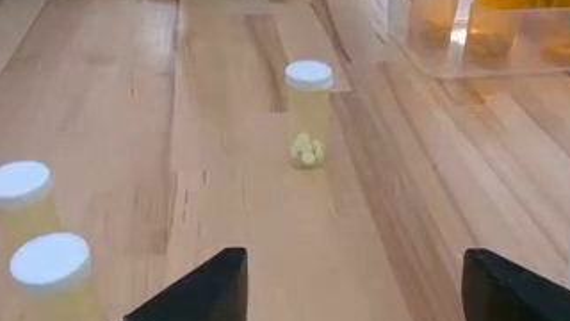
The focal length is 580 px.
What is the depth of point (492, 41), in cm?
46.3
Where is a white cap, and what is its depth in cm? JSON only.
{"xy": [52, 257], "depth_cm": 20.5}
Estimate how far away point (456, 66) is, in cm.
47.1
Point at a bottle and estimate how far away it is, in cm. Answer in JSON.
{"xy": [305, 72], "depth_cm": 33.6}
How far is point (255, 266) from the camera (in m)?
0.29
